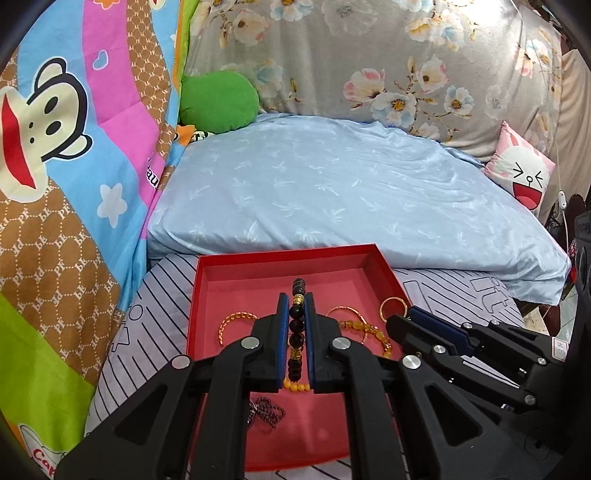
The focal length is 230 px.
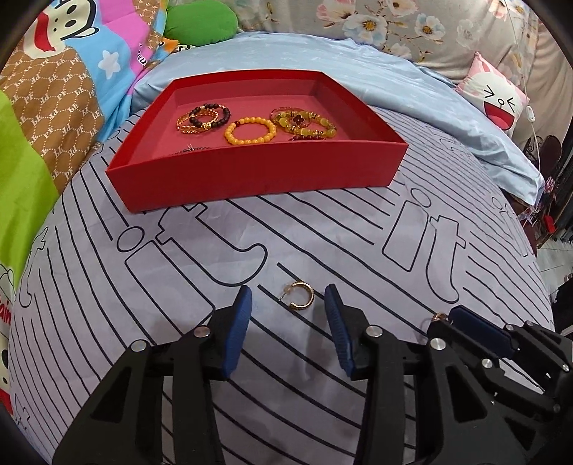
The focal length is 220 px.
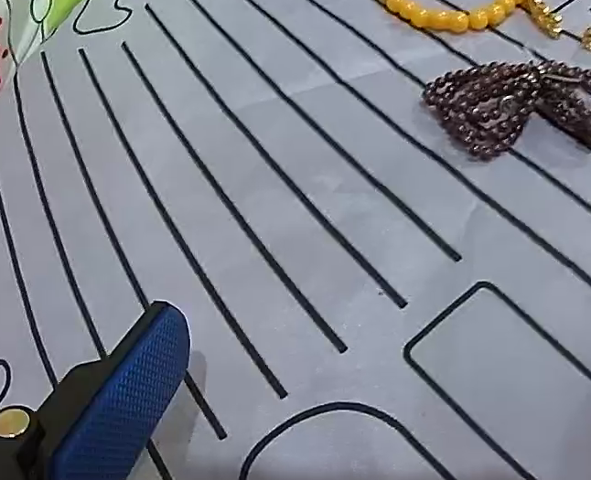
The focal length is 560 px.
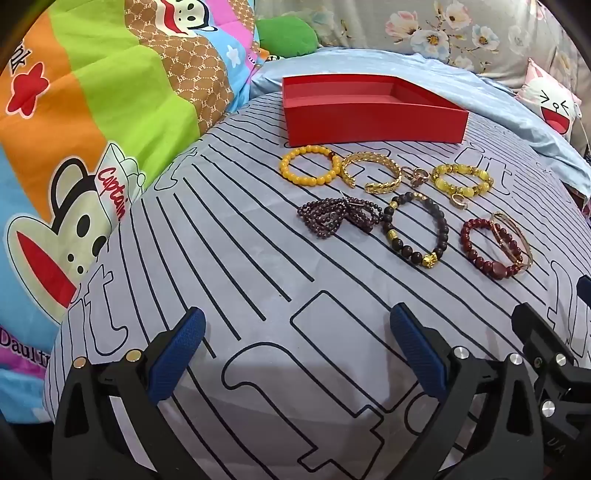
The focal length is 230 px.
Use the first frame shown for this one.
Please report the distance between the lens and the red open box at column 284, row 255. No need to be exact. Somewhere near 29 centimetres.
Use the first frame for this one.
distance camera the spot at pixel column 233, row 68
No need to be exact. 75 centimetres from the camera.
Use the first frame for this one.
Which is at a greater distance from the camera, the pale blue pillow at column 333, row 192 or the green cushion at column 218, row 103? The green cushion is further away.
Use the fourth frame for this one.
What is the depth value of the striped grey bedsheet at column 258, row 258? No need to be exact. It's about 15 centimetres away.
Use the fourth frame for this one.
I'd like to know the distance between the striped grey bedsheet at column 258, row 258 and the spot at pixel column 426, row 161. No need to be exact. ~20 centimetres
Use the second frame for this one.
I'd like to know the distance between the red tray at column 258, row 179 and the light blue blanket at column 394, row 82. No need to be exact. roughly 48 centimetres
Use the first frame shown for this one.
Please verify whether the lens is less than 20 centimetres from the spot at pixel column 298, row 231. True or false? False.
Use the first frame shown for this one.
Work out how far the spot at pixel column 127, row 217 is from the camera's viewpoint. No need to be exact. Looks like 27 centimetres.
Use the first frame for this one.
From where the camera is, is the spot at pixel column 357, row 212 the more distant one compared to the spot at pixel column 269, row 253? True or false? True.
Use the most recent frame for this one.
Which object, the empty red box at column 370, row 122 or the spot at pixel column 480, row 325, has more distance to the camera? The empty red box at column 370, row 122, it's more distant.
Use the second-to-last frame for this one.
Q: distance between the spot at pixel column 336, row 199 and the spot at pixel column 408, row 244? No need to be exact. Close to 3 centimetres.
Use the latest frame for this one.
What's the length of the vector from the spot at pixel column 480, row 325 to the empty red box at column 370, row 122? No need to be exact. My estimate is 22 centimetres.
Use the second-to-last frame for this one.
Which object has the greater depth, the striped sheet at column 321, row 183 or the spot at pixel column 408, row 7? The spot at pixel column 408, row 7 lies farther out.
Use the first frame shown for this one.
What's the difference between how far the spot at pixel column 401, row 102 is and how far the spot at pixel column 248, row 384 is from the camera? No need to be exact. Something like 74 centimetres.
